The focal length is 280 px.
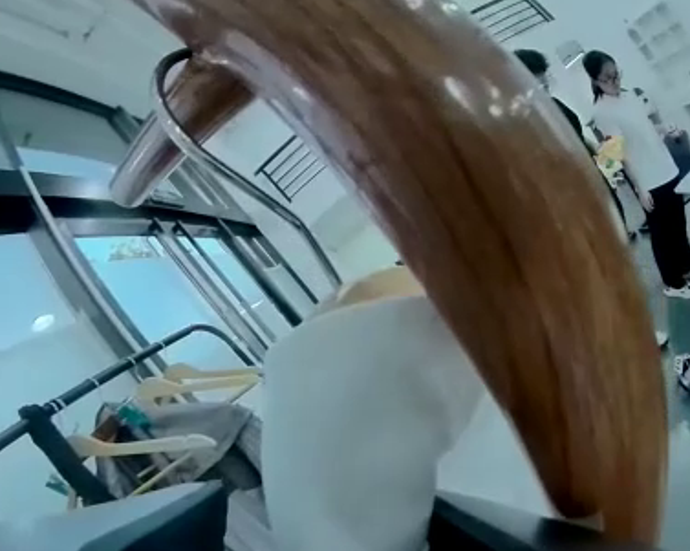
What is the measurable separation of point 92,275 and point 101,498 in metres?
0.940

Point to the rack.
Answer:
(119,376)

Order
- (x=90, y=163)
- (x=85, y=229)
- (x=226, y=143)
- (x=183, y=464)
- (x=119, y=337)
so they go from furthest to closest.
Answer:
(x=226, y=143) → (x=90, y=163) → (x=85, y=229) → (x=119, y=337) → (x=183, y=464)

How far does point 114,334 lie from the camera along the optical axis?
0.784 m

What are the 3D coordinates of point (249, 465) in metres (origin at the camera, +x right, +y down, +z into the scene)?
(-0.170, 0.341, 0.403)

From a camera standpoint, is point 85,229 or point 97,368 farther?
point 85,229

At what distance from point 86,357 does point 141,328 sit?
0.302m

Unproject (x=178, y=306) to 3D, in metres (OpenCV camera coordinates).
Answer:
(-0.878, 0.133, 1.308)

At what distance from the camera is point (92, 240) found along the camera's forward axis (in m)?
1.050

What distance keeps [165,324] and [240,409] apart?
966 mm

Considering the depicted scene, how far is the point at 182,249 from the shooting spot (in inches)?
62.45

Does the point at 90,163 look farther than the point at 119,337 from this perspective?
Yes

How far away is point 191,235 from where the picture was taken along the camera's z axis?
6.128 ft

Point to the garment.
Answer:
(354,440)

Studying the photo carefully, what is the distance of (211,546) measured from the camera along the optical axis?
0.051 metres

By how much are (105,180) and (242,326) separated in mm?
1225

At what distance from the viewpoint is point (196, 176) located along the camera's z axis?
3.062m

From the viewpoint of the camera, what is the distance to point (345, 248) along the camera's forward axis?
15.938 feet

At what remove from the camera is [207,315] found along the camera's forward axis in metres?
1.484
